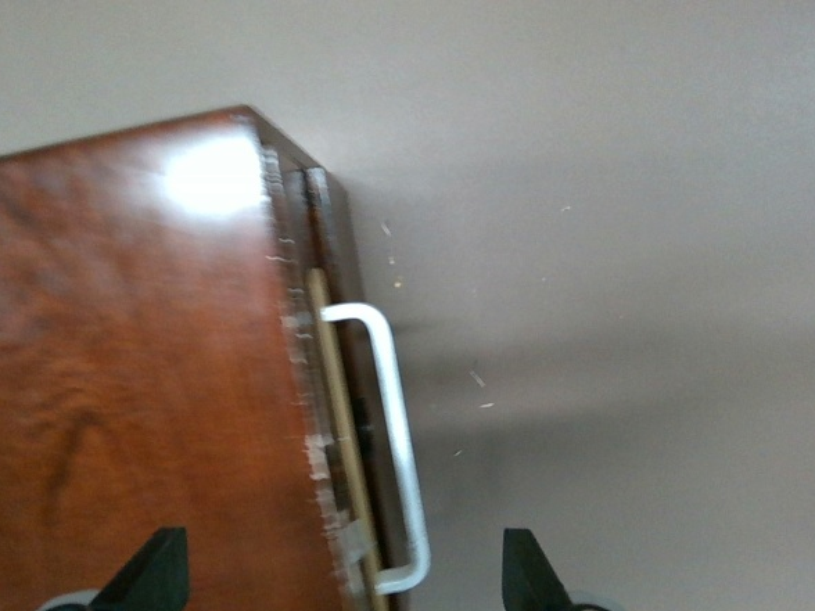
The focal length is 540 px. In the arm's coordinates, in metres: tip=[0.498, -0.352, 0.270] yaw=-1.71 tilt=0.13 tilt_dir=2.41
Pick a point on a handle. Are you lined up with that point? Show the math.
Handle: pixel (392, 581)
Spot straight below the gripper: (380, 395)
Offset right in the picture ≈ 0.007 m
Offset up in the picture ≈ -0.099 m
Picture right, in the arm's axes = (cos(yaw), sin(yaw)) = (cos(-1.71), sin(-1.71)) = (-0.139, -0.990)
Picture up, in the arm's axes = (-sin(yaw), cos(yaw)) = (0.990, -0.139)
Move = offset right · picture right + offset up · picture up = 0.007 · (-0.139, -0.990) + (-0.099) · (0.990, -0.139) = (-0.099, 0.007) m
New position = tip + move = (0.498, -0.352) + (-0.099, 0.007) = (0.399, -0.345) m
Length of the move = √((-0.099)² + 0.007²) = 0.099 m
Lined up (within 0.02 m)? 0.099 ≥ 0.02, so no
